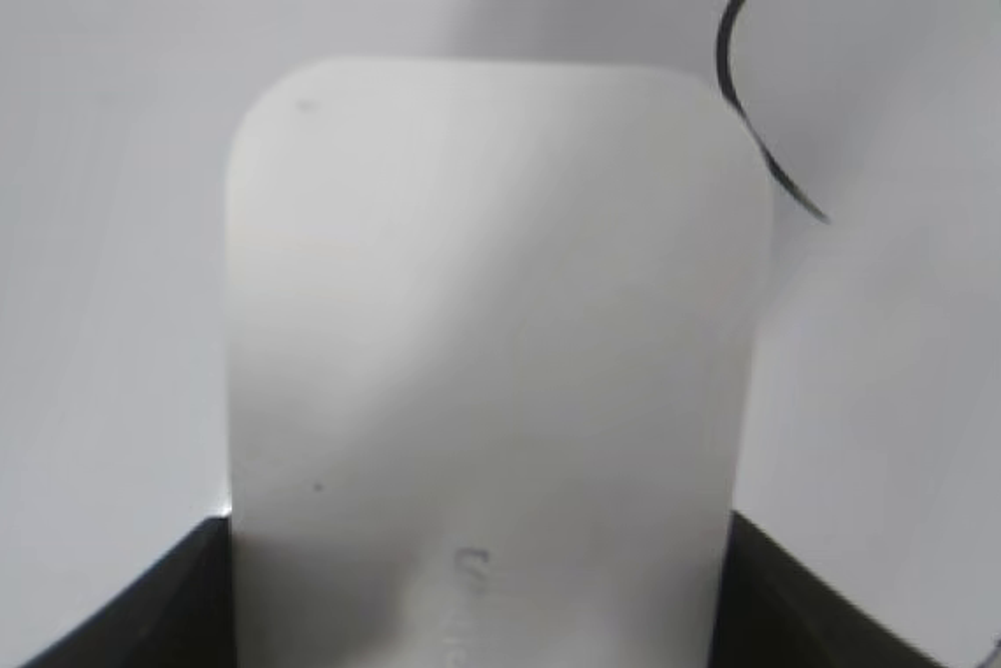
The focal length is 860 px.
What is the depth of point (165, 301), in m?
0.228
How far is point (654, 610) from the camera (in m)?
0.104
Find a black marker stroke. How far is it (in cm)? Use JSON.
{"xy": [726, 53], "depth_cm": 21.2}
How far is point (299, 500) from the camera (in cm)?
10.3
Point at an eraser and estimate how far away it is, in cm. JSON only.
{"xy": [490, 440], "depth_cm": 9.9}
